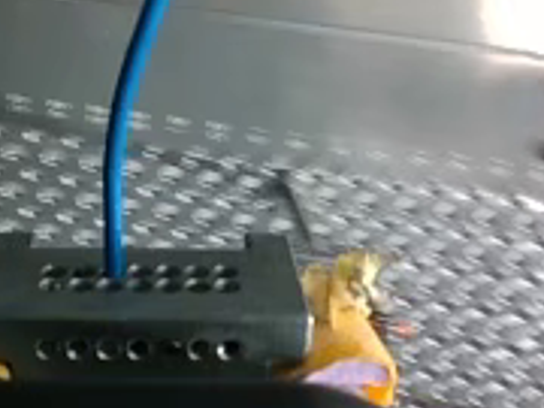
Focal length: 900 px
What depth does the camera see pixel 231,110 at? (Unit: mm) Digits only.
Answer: 449
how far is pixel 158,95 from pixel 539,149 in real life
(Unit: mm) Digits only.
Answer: 189
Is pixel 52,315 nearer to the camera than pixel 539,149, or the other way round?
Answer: pixel 52,315
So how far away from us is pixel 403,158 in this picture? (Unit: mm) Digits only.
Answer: 466
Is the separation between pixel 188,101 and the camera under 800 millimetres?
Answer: Yep
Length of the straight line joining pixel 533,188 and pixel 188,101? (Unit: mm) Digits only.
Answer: 177
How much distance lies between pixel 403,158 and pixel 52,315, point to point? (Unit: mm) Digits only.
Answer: 367
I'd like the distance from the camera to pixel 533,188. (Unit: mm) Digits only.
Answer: 477
